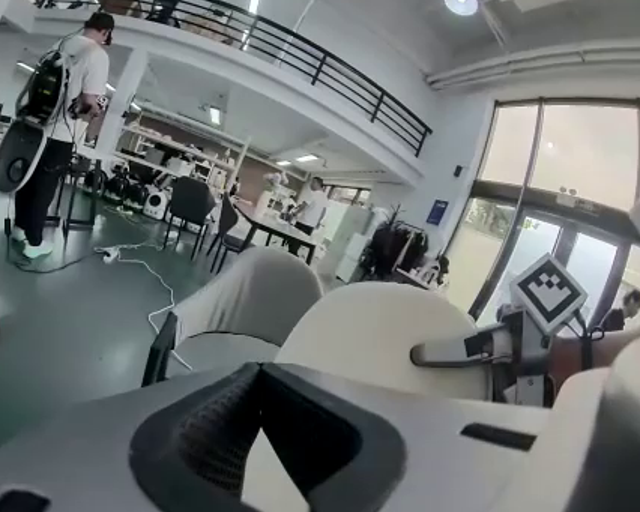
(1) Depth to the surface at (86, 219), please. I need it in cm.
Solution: Approximately 150.8 centimetres.
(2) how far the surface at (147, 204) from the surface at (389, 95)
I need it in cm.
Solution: It comes to 462.2 centimetres.
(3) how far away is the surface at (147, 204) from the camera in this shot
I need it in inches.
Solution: Looks like 97.7 inches.
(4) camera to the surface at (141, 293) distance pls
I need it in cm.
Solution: Roughly 118.9 centimetres from the viewpoint.
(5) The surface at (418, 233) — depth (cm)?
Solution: About 387.7 centimetres.
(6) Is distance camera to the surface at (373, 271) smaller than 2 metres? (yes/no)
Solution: no
